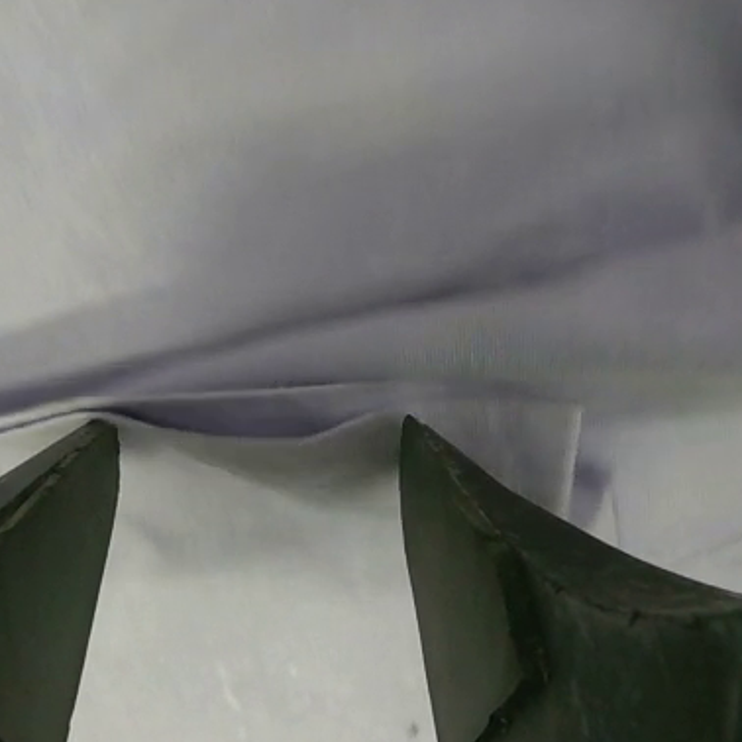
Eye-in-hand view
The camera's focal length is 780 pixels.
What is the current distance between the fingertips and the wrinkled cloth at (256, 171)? 0.053 m
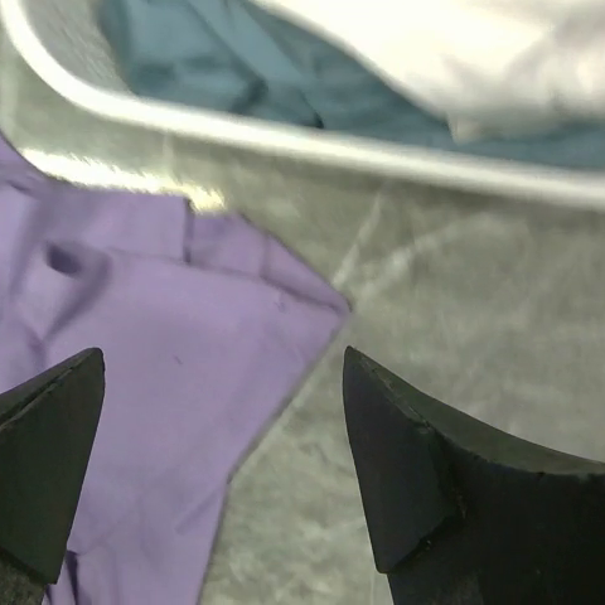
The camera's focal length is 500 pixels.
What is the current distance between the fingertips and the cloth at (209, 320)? 0.171 m
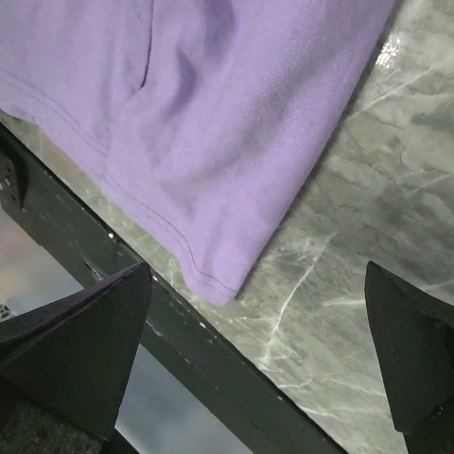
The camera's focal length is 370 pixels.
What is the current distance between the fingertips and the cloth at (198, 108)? 0.079 m
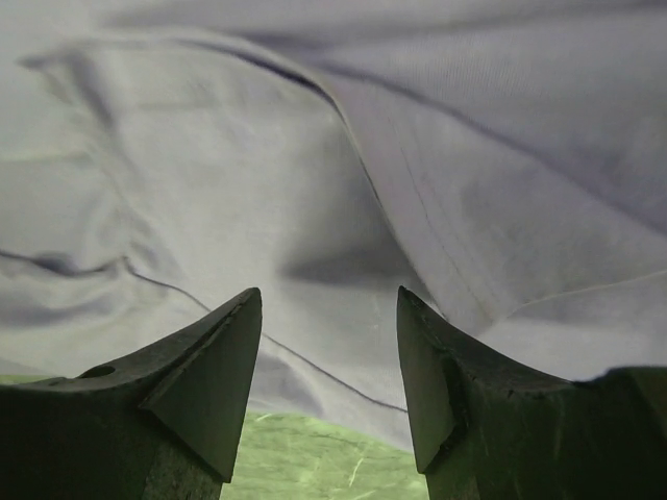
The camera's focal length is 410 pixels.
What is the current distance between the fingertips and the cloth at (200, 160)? 0.071 m
